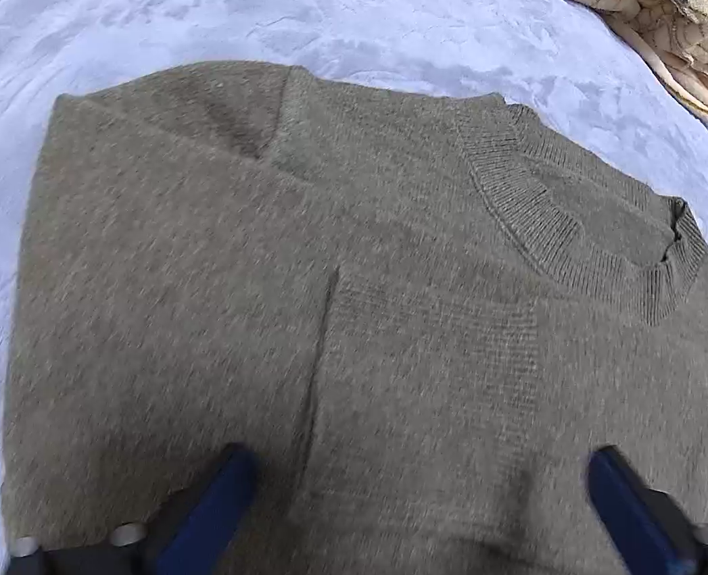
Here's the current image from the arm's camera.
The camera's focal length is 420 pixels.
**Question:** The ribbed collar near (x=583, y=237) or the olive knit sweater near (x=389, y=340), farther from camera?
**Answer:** The ribbed collar

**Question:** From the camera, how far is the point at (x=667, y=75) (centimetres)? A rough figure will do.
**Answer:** 28 centimetres

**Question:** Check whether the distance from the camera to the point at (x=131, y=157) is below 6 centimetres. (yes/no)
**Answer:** No

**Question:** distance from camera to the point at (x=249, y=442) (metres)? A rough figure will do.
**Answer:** 0.11 metres

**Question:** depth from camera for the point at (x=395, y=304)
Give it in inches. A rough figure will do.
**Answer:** 5 inches

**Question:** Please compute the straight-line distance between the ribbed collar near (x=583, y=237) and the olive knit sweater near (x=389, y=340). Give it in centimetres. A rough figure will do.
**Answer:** 11 centimetres

